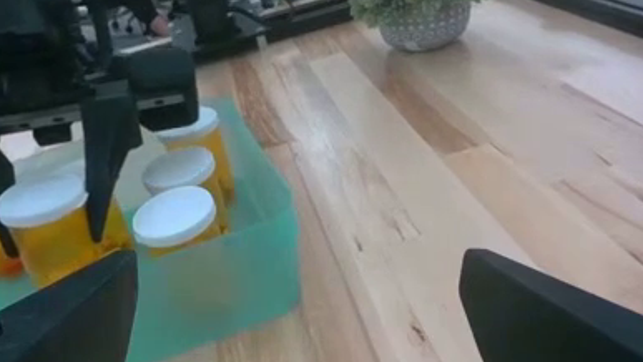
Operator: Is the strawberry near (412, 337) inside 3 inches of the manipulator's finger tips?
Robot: no strawberry in this image
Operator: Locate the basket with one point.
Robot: (218, 301)
